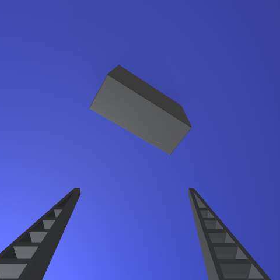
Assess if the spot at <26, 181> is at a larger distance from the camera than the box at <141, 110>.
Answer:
yep
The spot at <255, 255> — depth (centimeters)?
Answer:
46.7 cm
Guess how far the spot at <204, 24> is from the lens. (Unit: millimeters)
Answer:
276 mm
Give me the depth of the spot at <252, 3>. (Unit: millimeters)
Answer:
263 mm
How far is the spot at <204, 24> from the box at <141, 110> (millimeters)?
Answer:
153 mm
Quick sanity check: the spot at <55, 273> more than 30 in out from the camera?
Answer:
nope
